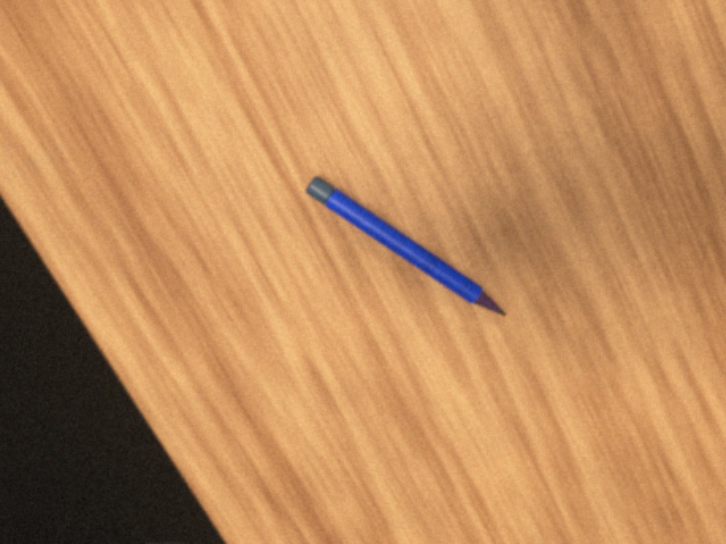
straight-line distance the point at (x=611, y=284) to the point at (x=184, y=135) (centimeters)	20.9
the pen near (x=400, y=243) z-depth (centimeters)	32.9
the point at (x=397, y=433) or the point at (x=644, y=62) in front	point at (x=644, y=62)
